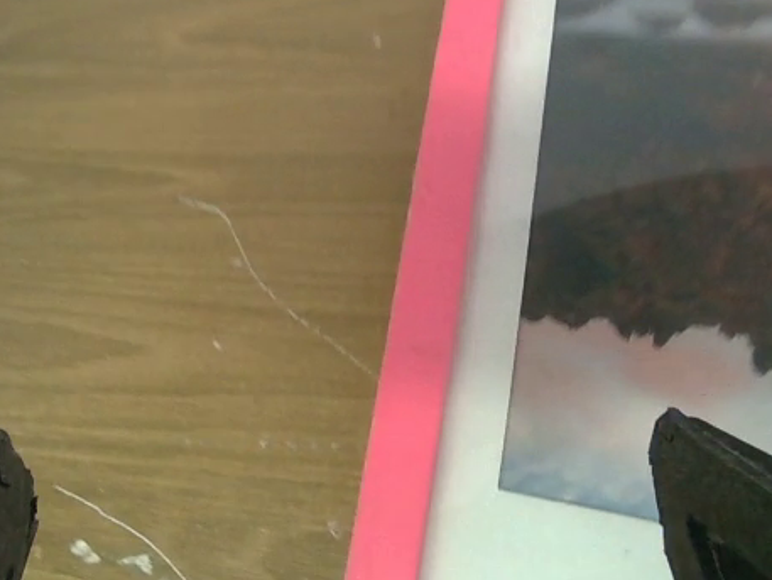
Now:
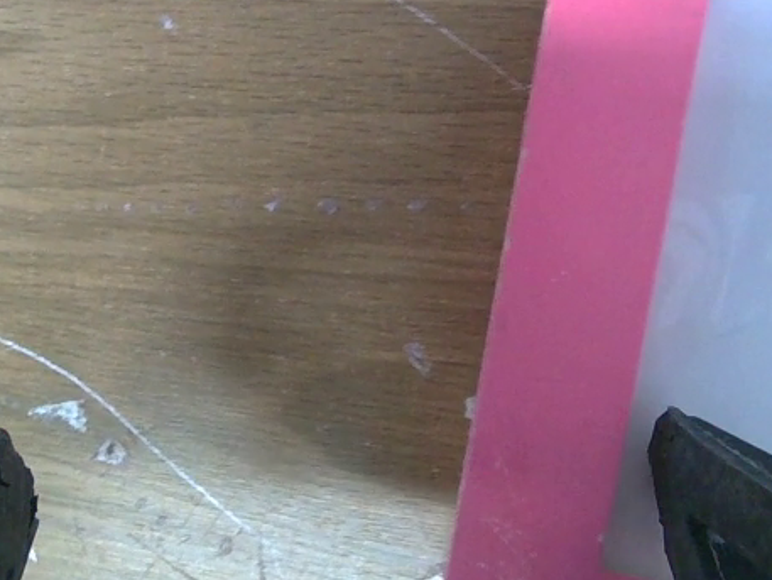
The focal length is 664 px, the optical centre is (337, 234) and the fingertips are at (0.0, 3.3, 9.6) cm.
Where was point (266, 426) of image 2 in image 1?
[252, 570]
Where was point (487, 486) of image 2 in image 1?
out of view
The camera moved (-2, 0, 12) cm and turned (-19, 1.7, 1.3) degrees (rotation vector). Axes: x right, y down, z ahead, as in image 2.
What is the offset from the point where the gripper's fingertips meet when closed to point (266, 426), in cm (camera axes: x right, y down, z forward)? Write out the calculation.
Same point in image 1: (252, 570)
Lens distortion: small
With the camera's turn undone = (252, 570) rotated by (19, -1.7, -1.3) degrees = (246, 328)
Shift in y = 328 − 426 = -98 px
Pixels from centre = 328 − 234 = 94 px
Depth = (focal length × move down − pixels from centre × move ahead) / shift = (664 × 0 − 94 × 12) / (-98) = (0 − 1128) / (-98) = -1128 / (-98) = 11.5 cm
Right of the camera = (x − centre x) × depth / focal length = (266 − 337) × 11.5 / 664 = -1.2 cm
Down from the camera = (y − centre y) × depth / focal length = (426 − 234) × 11.5 / 664 = 3.3 cm
From the fingertips = (right, down, depth) − fingertips = (-1.2, 3.3, 11.5) − (0.0, 3.3, 9.6) = (-1.2, 0.0, 1.9) cm
Between the fingers? no
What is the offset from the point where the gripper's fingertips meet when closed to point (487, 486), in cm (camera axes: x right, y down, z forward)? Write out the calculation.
Same point in image 1: out of view, so can't triangulate
Depth by eye ≈ 9.3 cm
Right of the camera = (x − centre x) × depth / focal length = (487 − 337) × 9.3 / 664 = 2.1 cm
Down from the camera = (y − centre y) × depth / focal length = (486 − 234) × 9.3 / 664 = 3.5 cm
From the fingertips = (right, down, depth) − fingertips = (2.1, 3.5, 9.3) − (0.0, 3.3, 9.6) = (2.1, 0.2, -0.3) cm
Between the fingers? maybe
